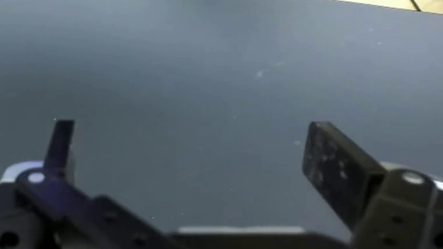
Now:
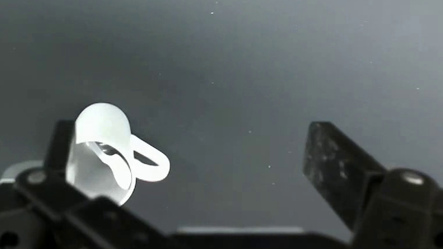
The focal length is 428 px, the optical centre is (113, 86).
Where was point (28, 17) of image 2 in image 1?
out of view
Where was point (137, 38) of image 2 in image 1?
[2, 158]
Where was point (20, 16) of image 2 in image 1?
out of view
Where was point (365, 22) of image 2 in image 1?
[172, 83]
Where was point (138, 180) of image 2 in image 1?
out of view
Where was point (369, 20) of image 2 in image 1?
[174, 81]
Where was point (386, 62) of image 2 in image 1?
[201, 106]
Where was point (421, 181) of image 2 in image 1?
on the gripper
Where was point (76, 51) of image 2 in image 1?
out of view
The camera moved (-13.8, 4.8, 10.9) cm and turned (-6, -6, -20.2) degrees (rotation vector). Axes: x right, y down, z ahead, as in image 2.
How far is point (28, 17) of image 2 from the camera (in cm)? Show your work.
Match in image 1: out of view, so can't triangulate
Estimated depth ~ 51.9 cm
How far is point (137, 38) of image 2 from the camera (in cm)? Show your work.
Match in image 1: (2, 158)
Lens distortion: small
Corrected for the turn = (2, 158) rotated by (6, 6, 20.2) degrees = (39, 79)
Disparity in x = 39 - 137 = -98 px
Pixels from centre = 39 - 113 = -74 px
Depth = (focal length * move right - pixels from centre * move ahead) / disparity = (428 * (-13.8) - (-74) * 10.9) / (-98) = (-5906.4 - (-806.6)) / (-98) = -5099.8 / (-98) = 52.0 cm
